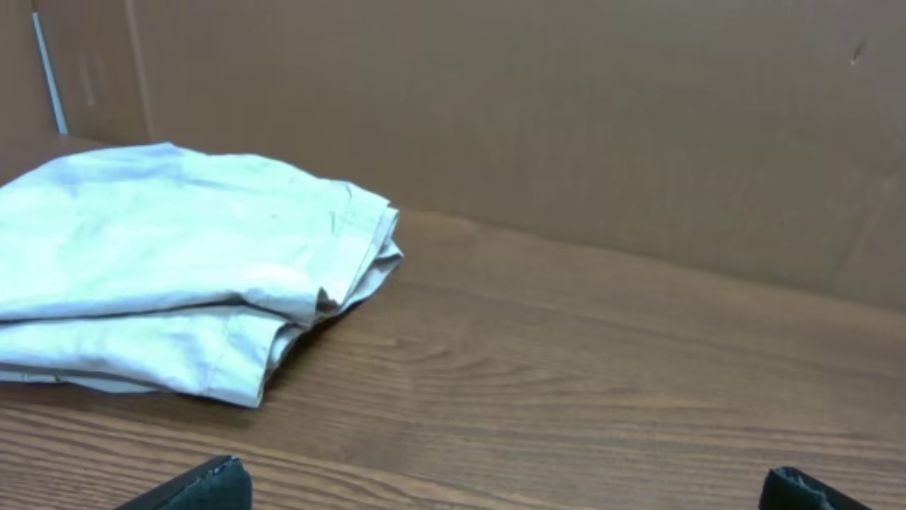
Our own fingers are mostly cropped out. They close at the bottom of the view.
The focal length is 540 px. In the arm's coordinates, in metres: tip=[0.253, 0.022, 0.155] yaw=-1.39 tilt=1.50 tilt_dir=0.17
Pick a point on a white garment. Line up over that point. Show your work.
White garment: at (170, 255)
Going straight down, the gripper lands: below the picture
Gap right in the picture: about -0.207 m
Gap up in the picture: about 0.257 m
Picture right, in the arm's axes = (cos(yaw), sin(yaw)) = (cos(-1.39), sin(-1.39)) = (0.180, -0.984)
Picture up, in the arm's axes = (-sin(yaw), cos(yaw)) = (0.984, 0.180)
Move = gap right * picture right + gap up * picture up = -0.207 * (0.180, -0.984) + 0.257 * (0.984, 0.180) = (0.216, 0.250) m
Goal = tip + move = (0.253, 0.022) + (0.216, 0.250) = (0.469, 0.272) m
Distance to move = sqrt(0.216^2 + 0.250^2) = 0.330 m
Already lined up (within 0.02 m)? 0.330 >= 0.02, so no
